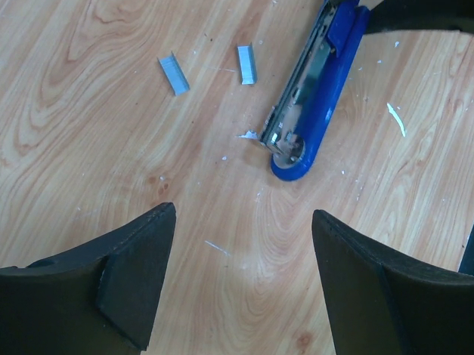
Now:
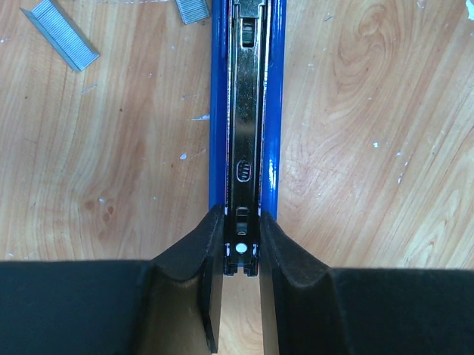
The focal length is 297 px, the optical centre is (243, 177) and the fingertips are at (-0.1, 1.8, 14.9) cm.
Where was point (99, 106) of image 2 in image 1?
[180, 117]
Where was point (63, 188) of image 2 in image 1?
[138, 164]
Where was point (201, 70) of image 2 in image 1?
[246, 109]
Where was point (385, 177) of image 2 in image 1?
[348, 195]
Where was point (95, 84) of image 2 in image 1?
[181, 104]
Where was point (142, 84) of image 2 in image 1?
[209, 110]
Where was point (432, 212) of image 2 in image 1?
[379, 225]
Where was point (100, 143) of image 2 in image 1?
[172, 140]
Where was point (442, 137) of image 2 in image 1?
[381, 174]
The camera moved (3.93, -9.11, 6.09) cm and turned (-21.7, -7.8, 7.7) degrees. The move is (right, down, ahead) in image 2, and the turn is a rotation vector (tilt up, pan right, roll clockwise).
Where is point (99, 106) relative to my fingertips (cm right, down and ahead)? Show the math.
In image 1: (180, 117)
Lens distortion: small
Corrected for the turn = (180, 117) rotated by (21.7, 7.8, -7.7) degrees = (198, -5)
Shift in y = -5 - 106 = -111 px
Pixels from centre = -5 - 177 = -182 px
Depth = (focal length * move down - pixels from centre * move ahead) / shift = (297 * (-9.11) - (-182) * 6.09) / (-111) = (-2705.67 - (-1108.38)) / (-111) = -1597.29 / (-111) = 14.4 cm
Right of the camera = (x - centre x) * depth / focal length = (99 - 243) * 14.4 / 297 = -7.0 cm
Down from the camera = (y - centre y) * depth / focal length = (106 - 177) * 14.4 / 297 = -3.4 cm
Offset = (right, down, depth) - fingertips = (-7.0, -3.4, 14.4) - (-0.1, 1.8, 14.9) = (-6.9, -5.2, -0.5) cm
Between the fingers? no
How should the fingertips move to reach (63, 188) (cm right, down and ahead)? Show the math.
In image 1: (138, 164)
Lens distortion: small
Corrected for the turn = (138, 164) rotated by (21.7, 7.8, -7.7) degrees = (167, 60)
Shift in y = 60 - 188 = -128 px
Pixels from centre = 60 - 177 = -117 px
Depth = (focal length * move down - pixels from centre * move ahead) / shift = (297 * (-9.11) - (-117) * 6.09) / (-128) = (-2705.67 - (-712.53)) / (-128) = -1993.14 / (-128) = 15.6 cm
Right of the camera = (x - centre x) * depth / focal length = (63 - 243) * 15.6 / 297 = -9.5 cm
Down from the camera = (y - centre y) * depth / focal length = (188 - 177) * 15.6 / 297 = 0.6 cm
Offset = (right, down, depth) - fingertips = (-9.5, 0.6, 15.6) - (-0.1, 1.8, 14.9) = (-9.4, -1.2, 0.7) cm
Between the fingers? no
